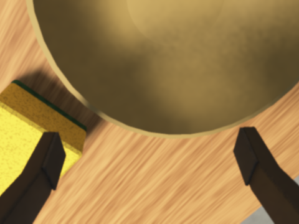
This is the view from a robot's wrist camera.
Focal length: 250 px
The sponge at (6, 147) appears at a camera distance of 165 millimetres.
The spot at (277, 155) appears at a camera distance of 250 millimetres.
The spot at (163, 97) appears at a camera distance of 178 millimetres.
The spot at (64, 20) appears at a camera distance of 141 millimetres.
